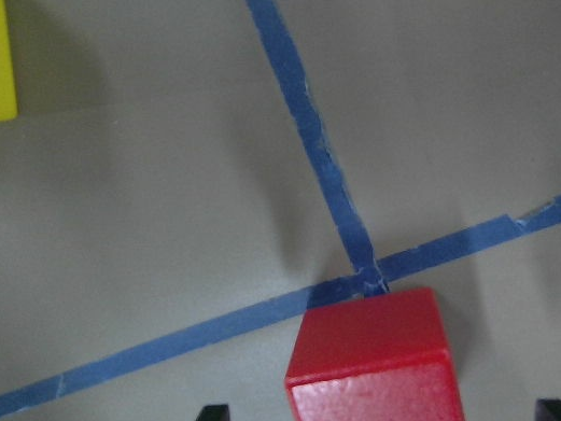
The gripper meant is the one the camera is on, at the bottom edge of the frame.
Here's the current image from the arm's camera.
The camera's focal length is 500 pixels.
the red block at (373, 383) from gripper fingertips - 2.0 centimeters
